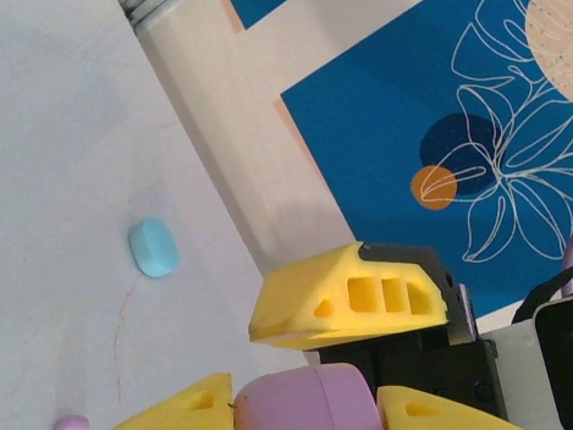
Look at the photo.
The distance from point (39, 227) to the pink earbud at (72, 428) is 16.2 centimetres.
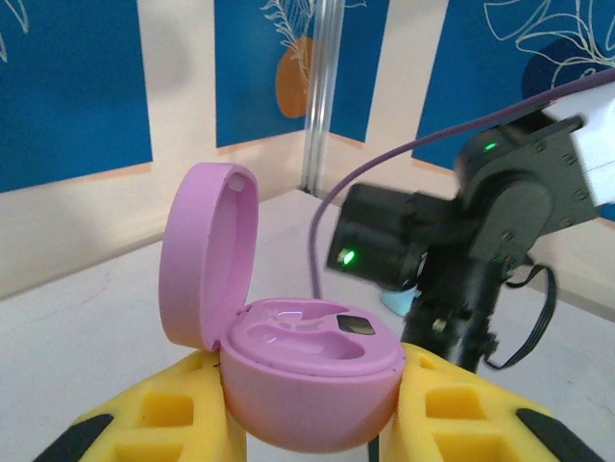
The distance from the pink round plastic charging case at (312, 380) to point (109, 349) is 44.3 centimetres.
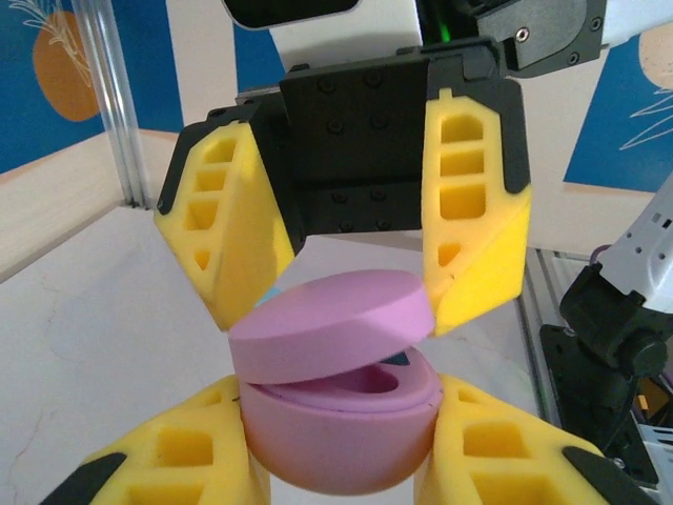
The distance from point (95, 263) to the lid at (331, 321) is 66.7 centimetres.
